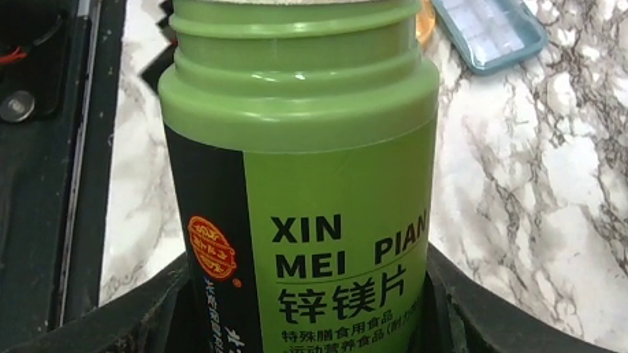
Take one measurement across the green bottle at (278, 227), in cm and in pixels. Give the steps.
Physical size ≈ 4.5 cm
Opposite edges: (182, 223), (428, 235)
Size in pixels = √((428 - 182)² + (235 - 223)²) = 246 px
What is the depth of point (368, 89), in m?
0.08
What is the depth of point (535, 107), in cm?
42.3
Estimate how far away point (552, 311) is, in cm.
36.0
